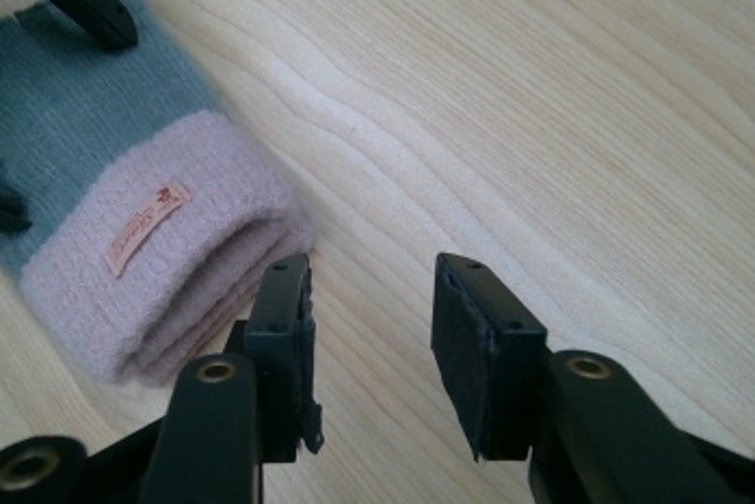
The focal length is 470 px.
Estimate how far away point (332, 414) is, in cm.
15.5
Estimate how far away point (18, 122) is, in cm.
17.1
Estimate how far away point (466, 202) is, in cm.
17.4
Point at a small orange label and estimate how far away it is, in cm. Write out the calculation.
Pixel: (171, 195)
Edges: (108, 266), (181, 186)
Span in the image = sqrt((181 - 108)^2 + (266 - 186)^2) = 108 px
Actual span ≈ 3.1 cm
Depth = focal length * actual span / span in the image = 470 * 3.1 / 108 = 13.5 cm
